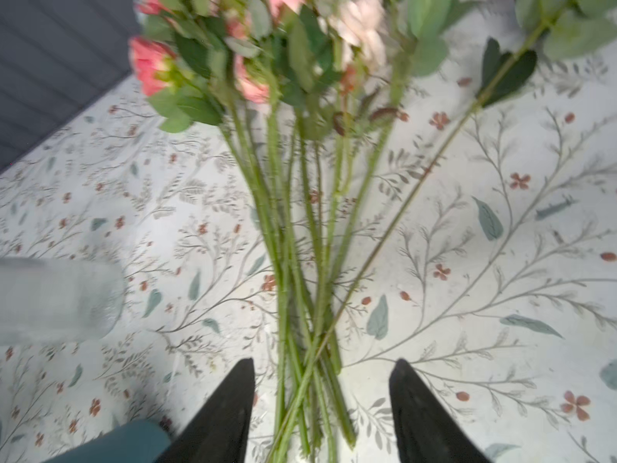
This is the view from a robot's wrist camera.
If I pad the canvas so the bloom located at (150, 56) ends up centred, which side needs no padding, left or right?
right
Is less or more of the floral table cover located at (533, 288) found on the photo's right half than on its left half?
more
Which side of the image centre has room free of the bloom, right or left?
right
If this image were projected onto a see-through screen, is the floral table cover located at (533, 288) on the left or right for viewers on the projector's side?
right
